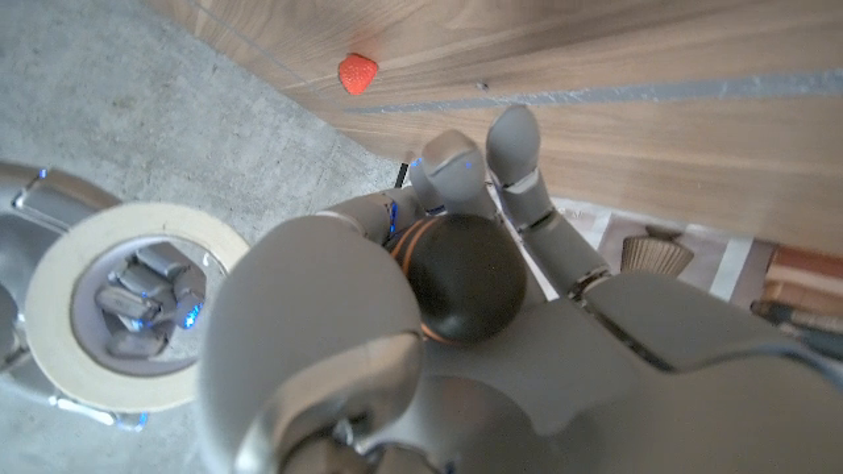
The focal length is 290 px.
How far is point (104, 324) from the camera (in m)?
0.18
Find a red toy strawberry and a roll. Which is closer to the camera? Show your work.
Red toy strawberry: at (356, 73), depth: about 36.4 cm
Roll: at (127, 302), depth: about 19.2 cm
Depths: 19.2 < 36.4
Answer: roll
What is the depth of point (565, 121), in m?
0.30
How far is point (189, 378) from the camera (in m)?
0.18
